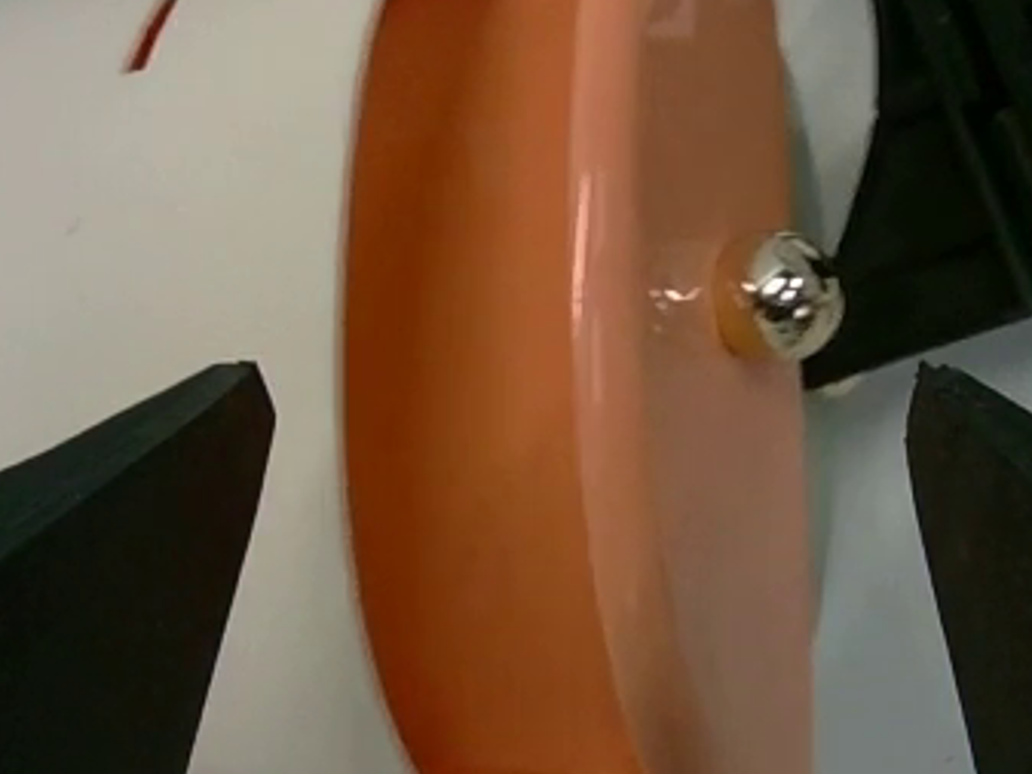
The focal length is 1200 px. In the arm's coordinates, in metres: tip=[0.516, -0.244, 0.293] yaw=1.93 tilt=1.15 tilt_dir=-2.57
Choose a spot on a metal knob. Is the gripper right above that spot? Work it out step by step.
Metal knob: pixel (779, 295)
Spot straight below the gripper: (970, 470)
Gap right in the image: about 0.007 m (measured parallel to the ground, though from here the point appears left of the landing spot)
Gap up in the image: about 0.022 m
Image right, in the arm's axes = (cos(yaw), sin(yaw)) = (cos(1.93), sin(1.93)) = (-0.352, 0.936)
Image up, in the arm's axes = (-sin(yaw), cos(yaw)) = (-0.936, -0.352)
Move = gap right * image right + gap up * image up = 0.007 * (-0.352, 0.936) + 0.022 * (-0.936, -0.352) = (-0.023, -0.001) m
Goal = tip + move = (0.516, -0.244) + (-0.023, -0.001) = (0.493, -0.245) m
Distance to move = sqrt((-0.023)^2 + (-0.001)^2) = 0.023 m
Lined up (within 0.02 m)? 0.023 >= 0.02, so no
